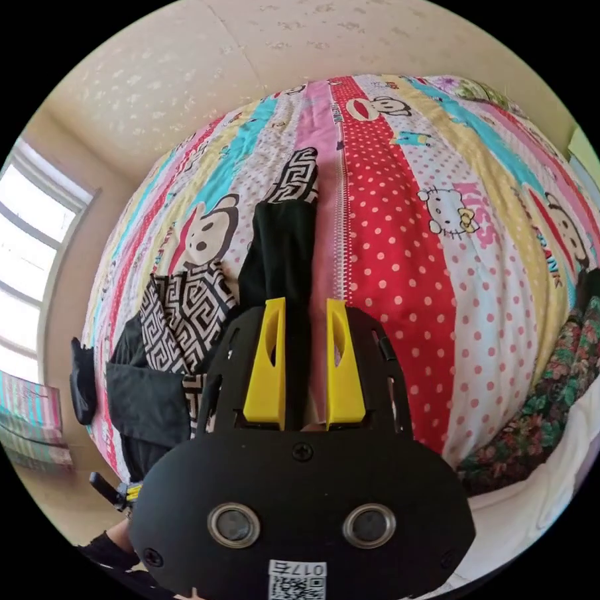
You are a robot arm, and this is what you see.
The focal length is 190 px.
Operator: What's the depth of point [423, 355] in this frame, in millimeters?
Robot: 133 mm.
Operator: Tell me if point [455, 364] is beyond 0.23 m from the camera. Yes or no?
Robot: No.
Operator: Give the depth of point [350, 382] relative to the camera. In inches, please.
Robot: 2.7 in.
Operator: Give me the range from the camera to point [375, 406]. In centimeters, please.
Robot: 5.9 cm.
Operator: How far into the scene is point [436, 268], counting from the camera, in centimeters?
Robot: 15.2 cm.
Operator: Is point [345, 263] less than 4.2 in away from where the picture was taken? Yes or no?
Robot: No.
